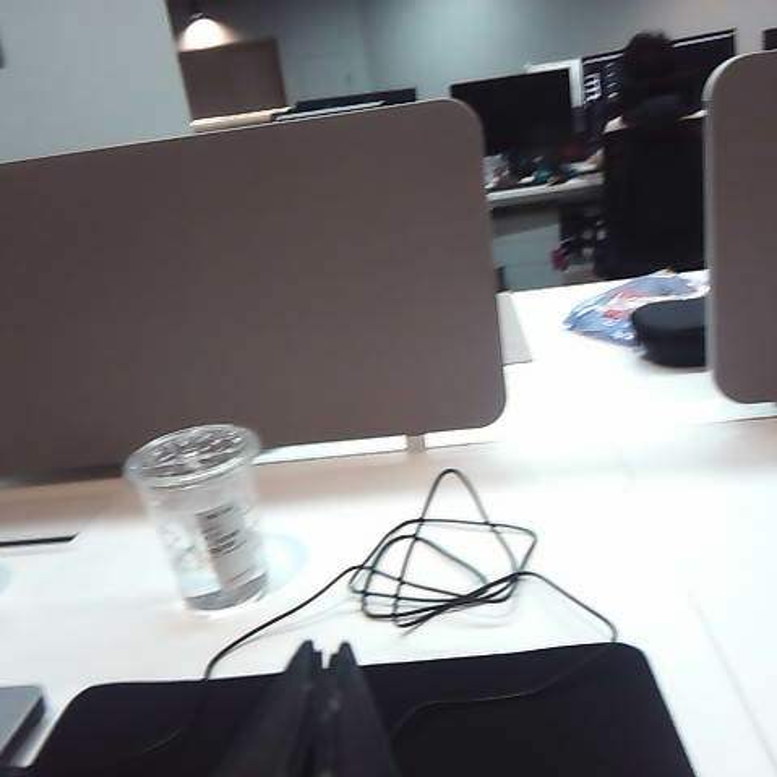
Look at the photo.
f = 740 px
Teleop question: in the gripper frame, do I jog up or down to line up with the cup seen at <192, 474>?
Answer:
down
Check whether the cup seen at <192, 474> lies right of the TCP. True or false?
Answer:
false
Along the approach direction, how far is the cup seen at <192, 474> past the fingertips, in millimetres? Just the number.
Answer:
334
